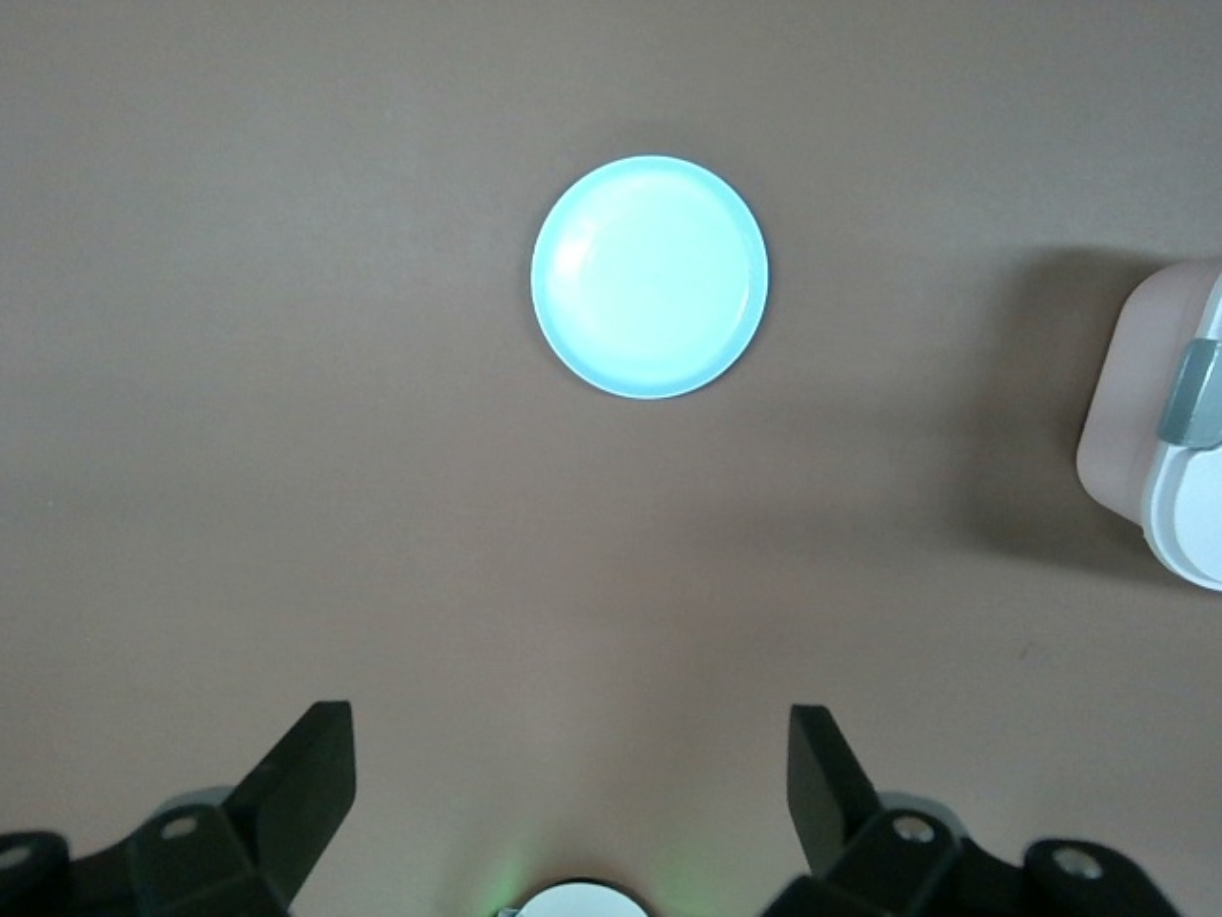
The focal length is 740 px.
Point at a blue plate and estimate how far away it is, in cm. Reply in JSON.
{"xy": [652, 258], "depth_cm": 58.3}
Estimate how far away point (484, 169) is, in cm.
58.4
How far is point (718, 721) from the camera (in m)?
0.674
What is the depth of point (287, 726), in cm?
69.9
